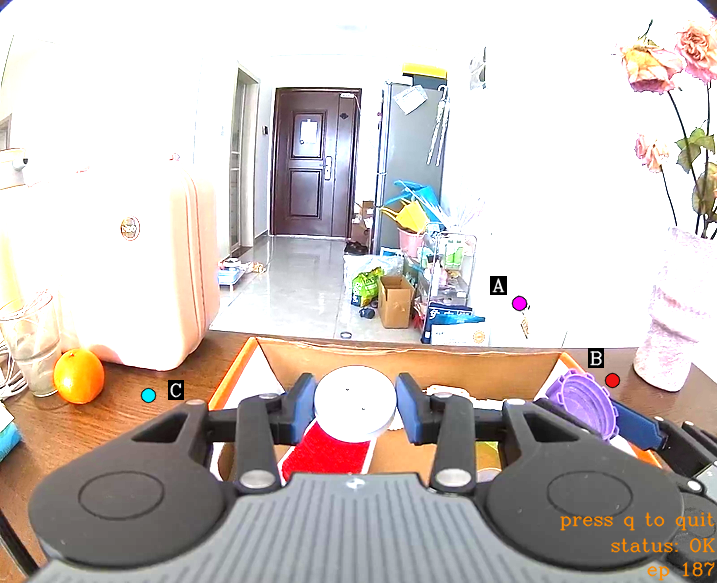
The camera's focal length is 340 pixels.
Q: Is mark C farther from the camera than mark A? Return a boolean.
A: false
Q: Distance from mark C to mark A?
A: 52.8 inches
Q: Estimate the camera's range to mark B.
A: 14.9 inches
